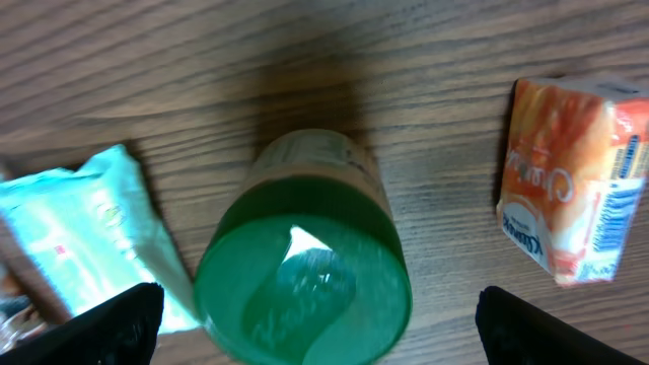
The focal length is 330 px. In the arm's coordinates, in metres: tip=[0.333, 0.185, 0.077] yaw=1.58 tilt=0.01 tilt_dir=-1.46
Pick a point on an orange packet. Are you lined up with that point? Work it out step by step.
Orange packet: pixel (578, 143)
Spot straight below the gripper: (321, 300)
Gap right in the picture ≈ 0.086 m
Gap up in the picture ≈ 0.037 m
Picture right, in the arm's axes = (cos(yaw), sin(yaw)) = (cos(1.58), sin(1.58)) = (-0.009, 1.000)
Picture up, in the arm's axes = (-sin(yaw), cos(yaw)) = (-1.000, -0.009)
Move = gap right × picture right + gap up × picture up = 0.086 × (-0.009, 1.000) + 0.037 × (-1.000, -0.009) = (-0.038, 0.086) m
Goal = tip + move = (0.333, 0.185) + (-0.038, 0.086) = (0.295, 0.271) m
Distance to move = √((-0.038)² + 0.086²) = 0.094 m
Lined up (within 0.02 m)? 0.094 ≥ 0.02, so no
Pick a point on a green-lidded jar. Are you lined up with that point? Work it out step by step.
Green-lidded jar: pixel (302, 295)
Spot straight below the gripper: (321, 300)
Gap right in the picture ≈ -0.006 m
Gap up in the picture ≈ 0.002 m
Picture right, in the arm's axes = (cos(yaw), sin(yaw)) = (cos(1.58), sin(1.58)) = (-0.009, 1.000)
Picture up, in the arm's axes = (-sin(yaw), cos(yaw)) = (-1.000, -0.009)
Move = gap right × picture right + gap up × picture up = -0.006 × (-0.009, 1.000) + 0.002 × (-1.000, -0.009) = (-0.002, -0.006) m
Goal = tip + move = (0.333, 0.185) + (-0.002, -0.006) = (0.331, 0.179) m
Distance to move = √((-0.002)² + (-0.006)²) = 0.006 m
Lined up (within 0.02 m)? 0.006 < 0.02, so yes
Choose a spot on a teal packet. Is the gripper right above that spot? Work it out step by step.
Teal packet: pixel (88, 229)
Spot straight below the gripper: (321, 300)
Gap right in the picture ≈ -0.115 m
Gap up in the picture ≈ -0.017 m (measured parallel to the ground, though from here the point appears above the landing spot)
Picture right, in the arm's axes = (cos(yaw), sin(yaw)) = (cos(1.58), sin(1.58)) = (-0.009, 1.000)
Picture up, in the arm's axes = (-sin(yaw), cos(yaw)) = (-1.000, -0.009)
Move = gap right × picture right + gap up × picture up = -0.115 × (-0.009, 1.000) + (-0.017) × (-1.000, -0.009) = (0.018, -0.115) m
Goal = tip + move = (0.333, 0.185) + (0.018, -0.115) = (0.351, 0.070) m
Distance to move = √(0.018² + (-0.115)²) = 0.116 m
Lined up (within 0.02 m)? 0.116 ≥ 0.02, so no
